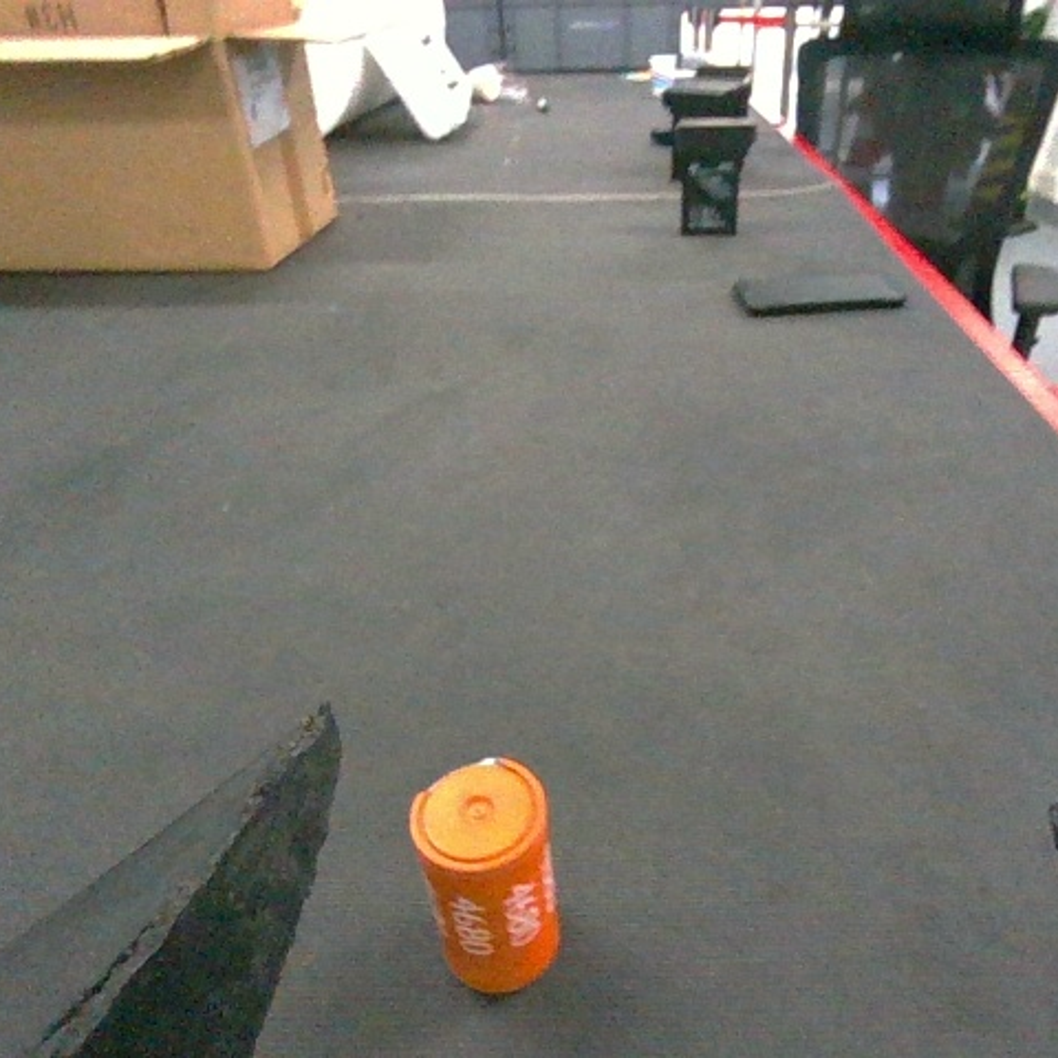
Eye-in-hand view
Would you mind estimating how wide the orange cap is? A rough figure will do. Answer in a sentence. The estimated width of the orange cap is 4 cm.
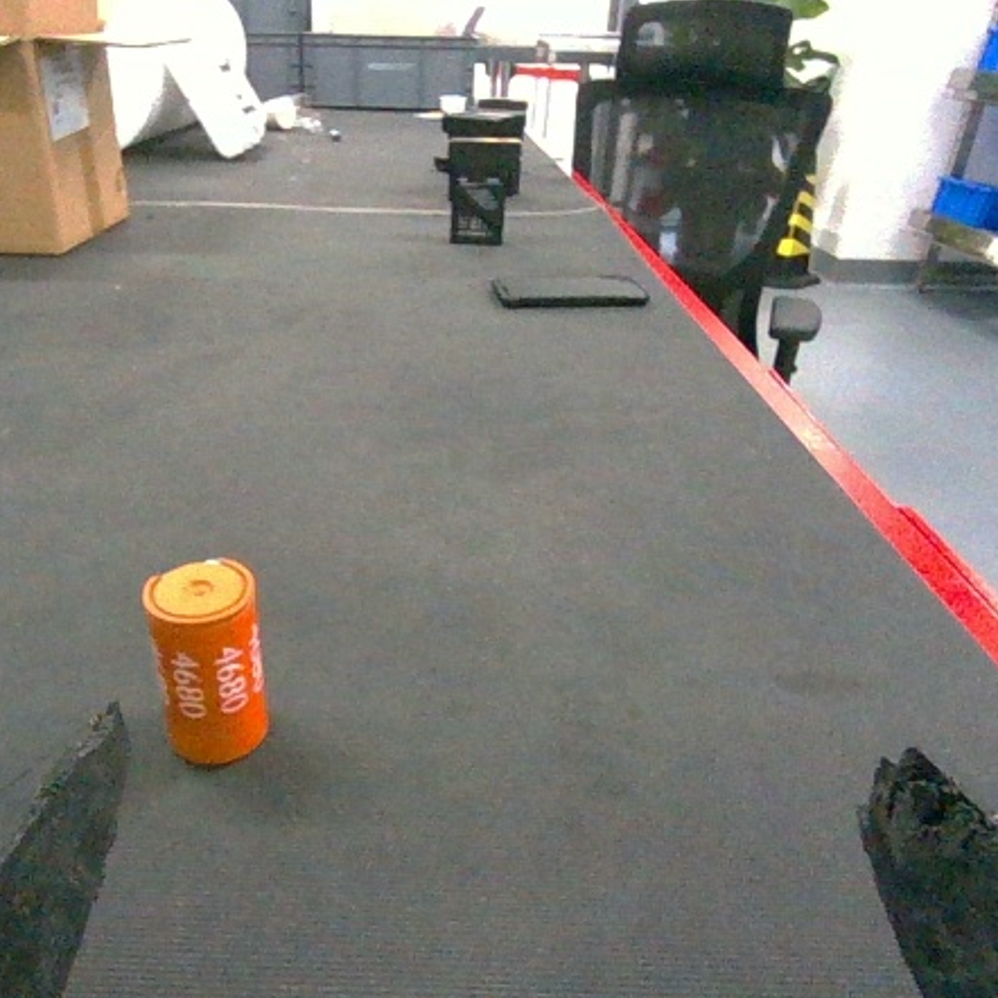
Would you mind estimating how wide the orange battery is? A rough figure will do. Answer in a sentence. The estimated width of the orange battery is 4 cm.
